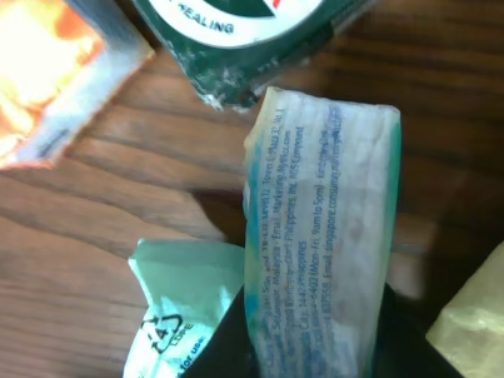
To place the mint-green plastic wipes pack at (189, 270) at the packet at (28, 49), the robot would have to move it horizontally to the left in the image.
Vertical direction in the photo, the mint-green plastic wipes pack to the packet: up.
